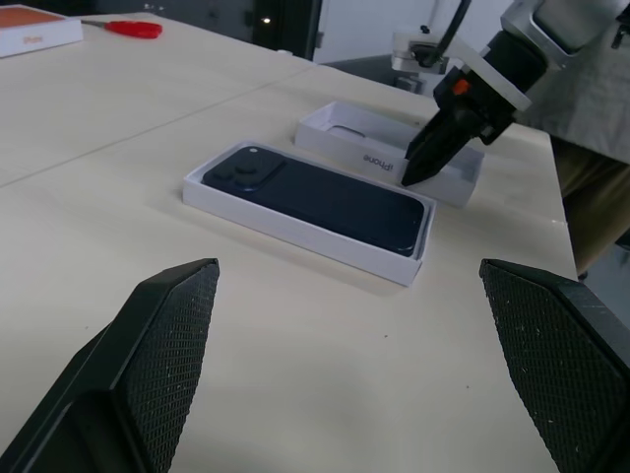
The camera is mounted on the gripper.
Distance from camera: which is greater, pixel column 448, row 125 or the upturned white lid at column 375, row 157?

upturned white lid at column 375, row 157

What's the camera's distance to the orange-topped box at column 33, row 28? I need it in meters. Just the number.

0.467

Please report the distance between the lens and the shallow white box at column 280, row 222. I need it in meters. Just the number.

0.258

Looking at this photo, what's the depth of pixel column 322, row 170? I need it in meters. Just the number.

0.314

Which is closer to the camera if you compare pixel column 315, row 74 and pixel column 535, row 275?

pixel column 535, row 275

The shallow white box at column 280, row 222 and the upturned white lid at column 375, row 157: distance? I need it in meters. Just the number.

0.155

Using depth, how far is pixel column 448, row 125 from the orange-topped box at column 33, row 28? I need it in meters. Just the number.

0.508

